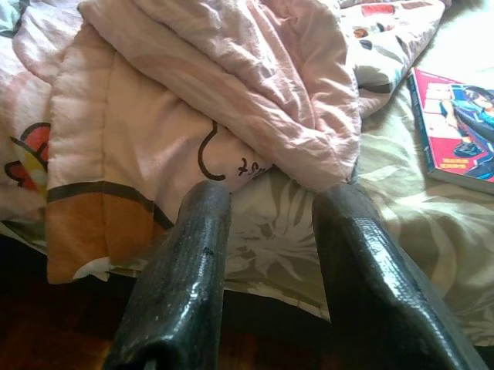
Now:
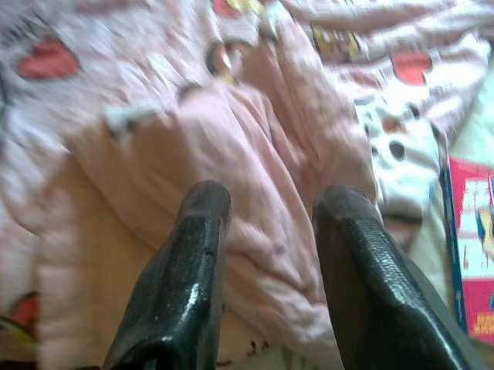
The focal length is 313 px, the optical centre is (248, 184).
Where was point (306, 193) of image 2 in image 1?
[288, 49]
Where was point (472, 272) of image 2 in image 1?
[437, 134]
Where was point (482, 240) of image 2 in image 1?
[444, 116]
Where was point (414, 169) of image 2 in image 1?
[382, 57]
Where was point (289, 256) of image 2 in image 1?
[273, 80]
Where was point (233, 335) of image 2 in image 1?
[226, 151]
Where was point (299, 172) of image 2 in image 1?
[281, 29]
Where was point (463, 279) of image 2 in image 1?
[429, 137]
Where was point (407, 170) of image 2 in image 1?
[375, 57]
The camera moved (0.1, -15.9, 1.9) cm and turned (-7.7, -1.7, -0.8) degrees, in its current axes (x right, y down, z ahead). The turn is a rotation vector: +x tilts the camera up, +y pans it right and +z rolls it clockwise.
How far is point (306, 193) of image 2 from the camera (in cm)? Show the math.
In image 1: (288, 49)
Lens distortion: small
Corrected for the turn = (288, 49) rotated by (7.7, 1.7, 0.8) degrees = (303, -4)
Shift in y = -4 - 193 = -197 px
Pixels from centre = -4 - 184 = -188 px
Depth = (focal length · move down - pixels from centre · move ahead) / shift = (313 · (-15.9) - (-188) · 1.9) / (-197) = (-4976.7 - (-357.2)) / (-197) = -4619.5 / (-197) = 23.4 cm
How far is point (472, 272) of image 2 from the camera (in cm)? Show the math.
In image 1: (437, 134)
Lens distortion: small
Corrected for the turn = (437, 134) rotated by (7.7, 1.7, 0.8) degrees = (457, 91)
Shift in y = 91 - 272 = -181 px
Pixels from centre = 91 - 184 = -93 px
Depth = (focal length · move down - pixels from centre · move ahead) / shift = (313 · (-15.9) - (-93) · 1.9) / (-181) = (-4976.7 - (-176.7)) / (-181) = -4800 / (-181) = 26.5 cm
